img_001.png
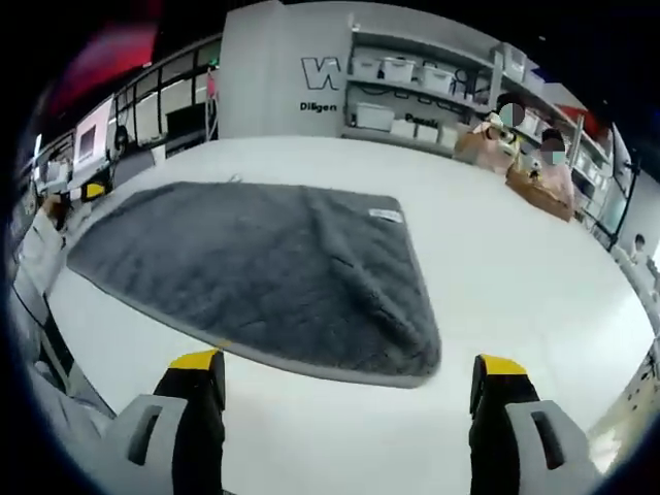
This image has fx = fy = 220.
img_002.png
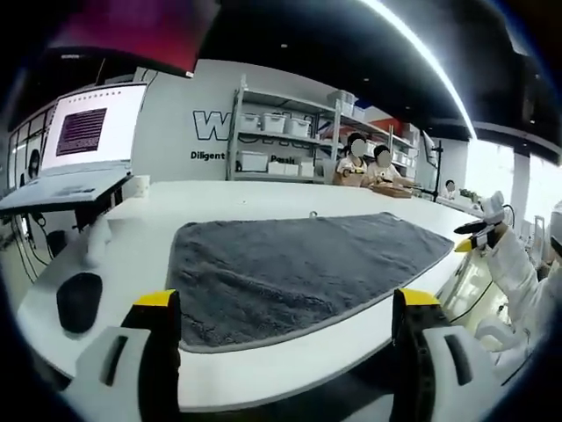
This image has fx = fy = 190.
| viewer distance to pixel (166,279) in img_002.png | 200 millimetres |
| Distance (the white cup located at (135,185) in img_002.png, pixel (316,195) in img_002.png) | 826 millimetres |
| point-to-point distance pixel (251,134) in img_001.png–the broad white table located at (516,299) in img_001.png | 3091 millimetres |
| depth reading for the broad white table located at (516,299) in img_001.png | 218 millimetres |
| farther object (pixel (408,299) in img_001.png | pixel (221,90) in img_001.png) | pixel (221,90) in img_001.png |
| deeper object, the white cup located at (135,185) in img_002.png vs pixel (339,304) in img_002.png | the white cup located at (135,185) in img_002.png |
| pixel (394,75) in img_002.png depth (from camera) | 2197 millimetres |
